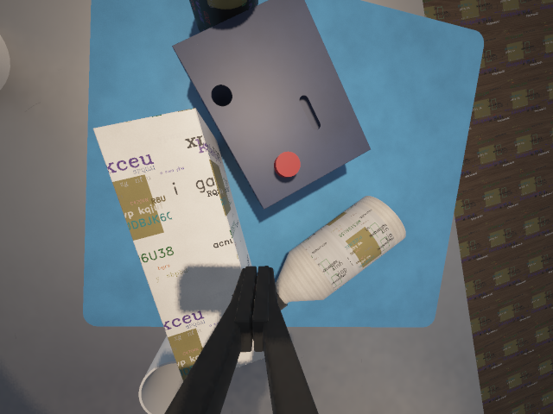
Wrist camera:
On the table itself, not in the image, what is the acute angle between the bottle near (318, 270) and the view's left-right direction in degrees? 35 degrees
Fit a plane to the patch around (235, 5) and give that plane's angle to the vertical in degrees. 0 degrees
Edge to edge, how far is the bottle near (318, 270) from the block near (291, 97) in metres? 0.050 m
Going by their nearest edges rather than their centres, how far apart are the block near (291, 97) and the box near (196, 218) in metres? 0.007 m
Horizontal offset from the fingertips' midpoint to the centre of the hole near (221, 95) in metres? 0.138 m
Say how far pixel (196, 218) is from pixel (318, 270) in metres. 0.130 m
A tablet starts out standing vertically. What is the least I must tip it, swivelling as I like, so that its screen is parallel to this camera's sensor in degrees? 80 degrees
